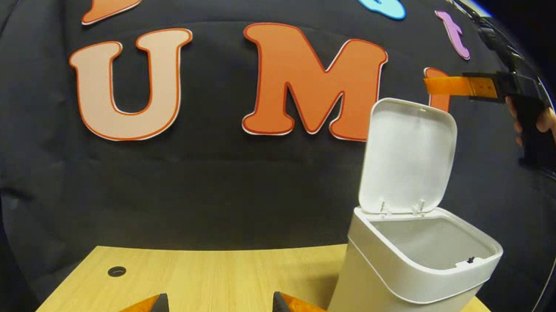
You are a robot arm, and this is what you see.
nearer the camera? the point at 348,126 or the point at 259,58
the point at 259,58
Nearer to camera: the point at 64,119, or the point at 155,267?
the point at 64,119
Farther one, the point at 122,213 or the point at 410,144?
the point at 122,213
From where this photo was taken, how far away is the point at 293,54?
500 mm
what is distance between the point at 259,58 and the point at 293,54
82 mm
